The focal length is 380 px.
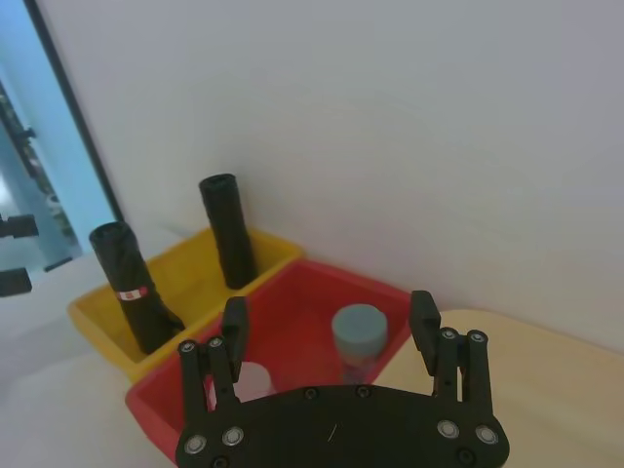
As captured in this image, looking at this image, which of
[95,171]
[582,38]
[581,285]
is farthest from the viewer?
[95,171]

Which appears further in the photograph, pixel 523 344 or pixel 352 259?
pixel 352 259

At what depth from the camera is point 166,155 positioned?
0.64 m

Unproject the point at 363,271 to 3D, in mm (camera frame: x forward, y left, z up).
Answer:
(453, -58, -44)

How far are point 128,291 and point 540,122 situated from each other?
41.0cm

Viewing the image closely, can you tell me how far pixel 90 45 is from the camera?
0.63 metres

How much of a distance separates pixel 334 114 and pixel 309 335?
9.87 inches

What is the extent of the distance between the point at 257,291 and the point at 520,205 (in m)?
0.28

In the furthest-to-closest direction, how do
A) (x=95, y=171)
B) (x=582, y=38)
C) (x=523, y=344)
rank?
1. (x=95, y=171)
2. (x=523, y=344)
3. (x=582, y=38)

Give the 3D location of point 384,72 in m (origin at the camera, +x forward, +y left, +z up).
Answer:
(0.315, -0.059, 0.133)

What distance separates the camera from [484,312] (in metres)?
0.34

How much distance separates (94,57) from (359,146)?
54.0 centimetres

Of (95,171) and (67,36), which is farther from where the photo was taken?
(95,171)

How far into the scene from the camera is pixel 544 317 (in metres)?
0.32

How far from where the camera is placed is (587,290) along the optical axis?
0.28 m

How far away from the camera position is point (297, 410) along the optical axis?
11.0 cm

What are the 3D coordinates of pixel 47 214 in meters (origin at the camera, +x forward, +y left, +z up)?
(1.714, 1.203, 0.090)

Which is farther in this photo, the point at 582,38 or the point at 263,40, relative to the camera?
the point at 263,40

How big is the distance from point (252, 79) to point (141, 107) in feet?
0.93

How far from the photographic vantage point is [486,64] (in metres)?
0.26

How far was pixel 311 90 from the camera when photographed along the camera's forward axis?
0.38m

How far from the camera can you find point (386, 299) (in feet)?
1.32

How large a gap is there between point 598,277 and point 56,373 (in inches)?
21.92
